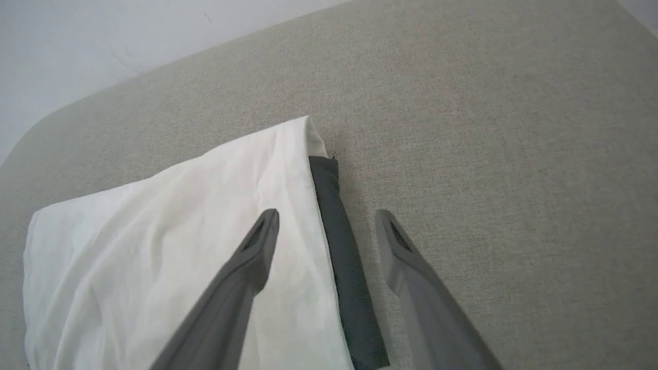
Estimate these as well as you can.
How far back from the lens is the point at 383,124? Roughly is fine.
Approx. 9 inches

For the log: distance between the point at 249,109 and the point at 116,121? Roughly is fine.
Approx. 9 inches

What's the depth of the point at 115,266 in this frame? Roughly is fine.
Approx. 9 inches

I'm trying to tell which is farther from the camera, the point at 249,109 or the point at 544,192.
The point at 249,109

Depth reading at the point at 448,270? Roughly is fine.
Approx. 6 inches

